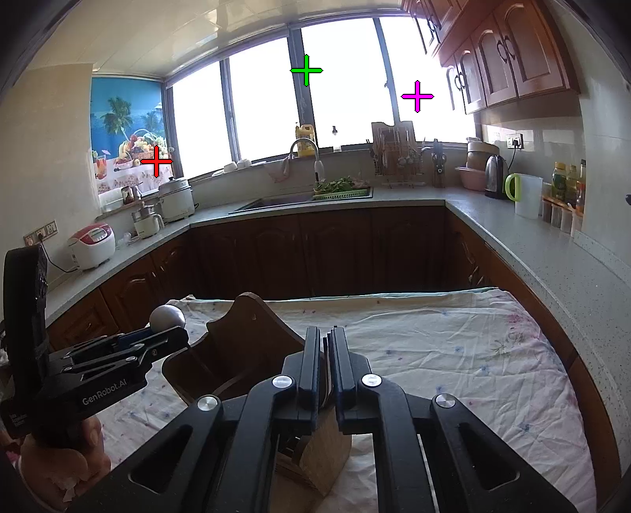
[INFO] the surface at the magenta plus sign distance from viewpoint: 4.3 ft
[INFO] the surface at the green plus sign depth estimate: 4.5 ft
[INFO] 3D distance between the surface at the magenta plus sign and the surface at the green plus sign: 2.8 ft
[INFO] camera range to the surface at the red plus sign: 5.4 ft
